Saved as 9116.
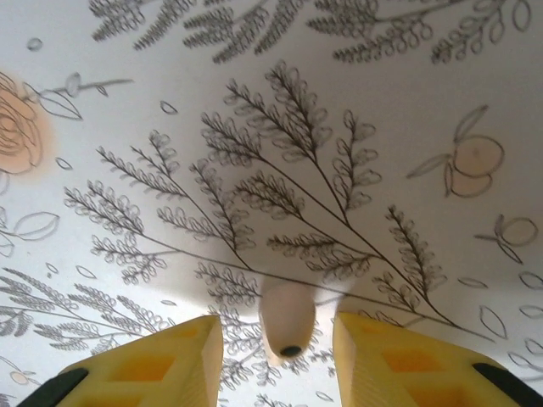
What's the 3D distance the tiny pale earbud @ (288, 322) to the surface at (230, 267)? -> 2.2 cm
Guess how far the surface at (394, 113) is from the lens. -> 6.8 cm
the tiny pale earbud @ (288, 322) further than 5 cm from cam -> yes
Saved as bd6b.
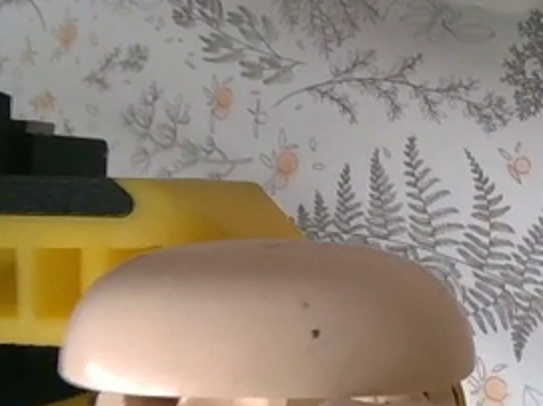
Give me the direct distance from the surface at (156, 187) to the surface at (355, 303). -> 4.1 cm
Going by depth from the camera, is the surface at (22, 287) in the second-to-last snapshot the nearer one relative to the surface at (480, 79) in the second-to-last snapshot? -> no
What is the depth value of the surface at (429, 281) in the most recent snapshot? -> 9.8 cm
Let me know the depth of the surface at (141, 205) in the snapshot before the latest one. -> 9.1 cm
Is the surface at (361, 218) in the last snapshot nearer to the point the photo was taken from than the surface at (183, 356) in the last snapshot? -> no
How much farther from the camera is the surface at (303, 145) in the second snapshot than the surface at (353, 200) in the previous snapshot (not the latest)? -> 33.1 cm
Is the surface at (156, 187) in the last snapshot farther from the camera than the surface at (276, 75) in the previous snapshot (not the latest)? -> yes
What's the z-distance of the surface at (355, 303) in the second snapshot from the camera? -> 9.1 cm
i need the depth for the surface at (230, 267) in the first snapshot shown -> 9.3 cm
